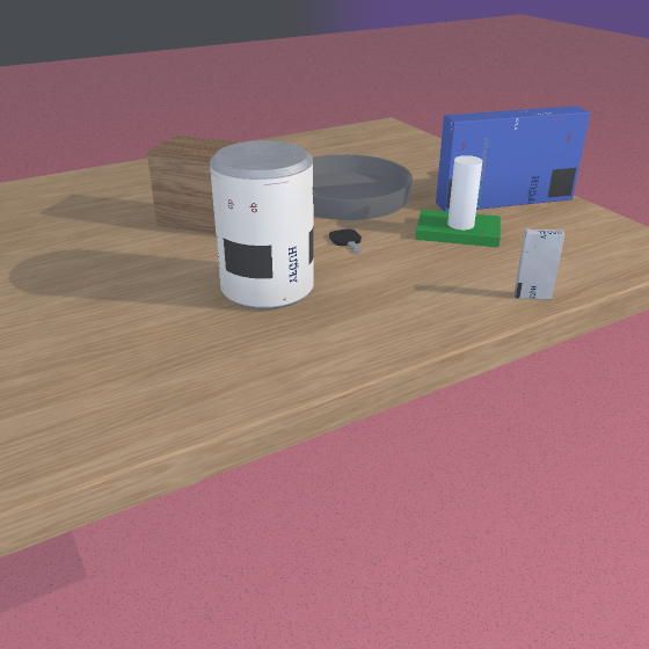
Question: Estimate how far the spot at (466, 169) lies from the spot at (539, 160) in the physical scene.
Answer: 12.5 cm.

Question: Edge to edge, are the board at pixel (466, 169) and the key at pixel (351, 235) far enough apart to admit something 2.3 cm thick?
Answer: Yes.

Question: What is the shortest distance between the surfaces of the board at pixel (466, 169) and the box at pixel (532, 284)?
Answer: 8.5 cm.

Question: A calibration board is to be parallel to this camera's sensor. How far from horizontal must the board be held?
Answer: 58°.

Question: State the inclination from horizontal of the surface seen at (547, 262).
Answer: 90°.

